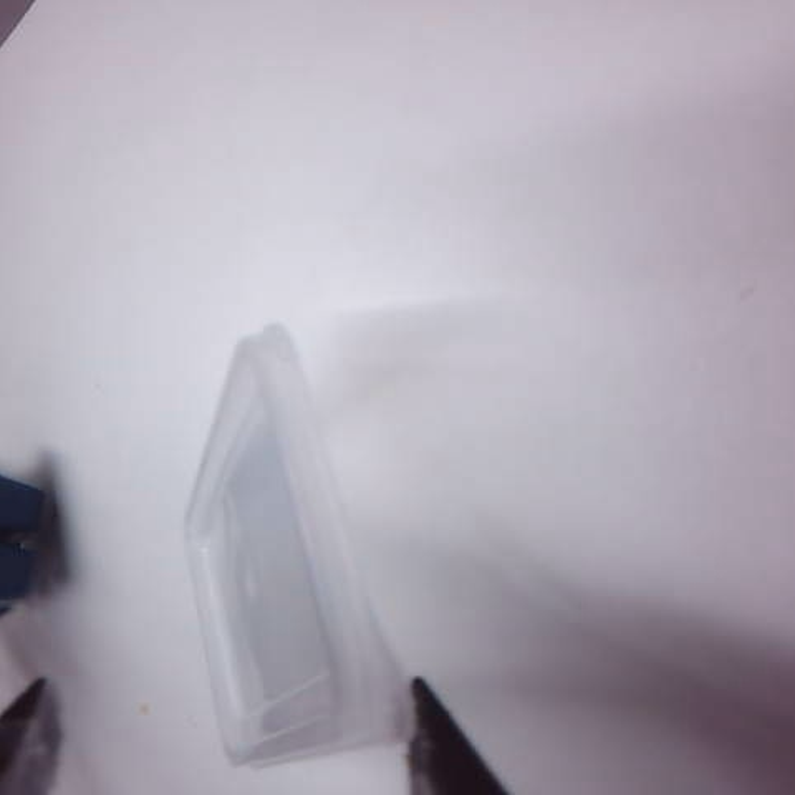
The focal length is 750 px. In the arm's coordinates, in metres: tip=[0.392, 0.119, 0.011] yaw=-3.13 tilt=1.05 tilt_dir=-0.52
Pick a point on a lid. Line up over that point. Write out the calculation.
Lid: at (280, 563)
Spot straight below the gripper: (535, 603)
Error right in the image ≈ -0.077 m
Error up in the image ≈ -0.014 m, after correcting for the viewing angle (in raw pixels, the point is above the landing spot)
Image right, in the arm's axes = (cos(yaw), sin(yaw)) = (cos(-3.13), sin(-3.13)) = (-1.000, -0.012)
Image up, in the arm's axes = (-sin(yaw), cos(yaw)) = (0.012, -1.000)
Move = error right × image right + error up × image up = -0.077 × (-1.000, -0.012) + (-0.014) × (0.012, -1.000) = (0.077, 0.015) m
Goal = tip + move = (0.392, 0.119) + (0.077, 0.015) = (0.469, 0.134) m
Distance to move = √(0.077² + 0.015²) = 0.078 m
Already lined up (within 0.02 m)? 0.078 ≥ 0.02, so no
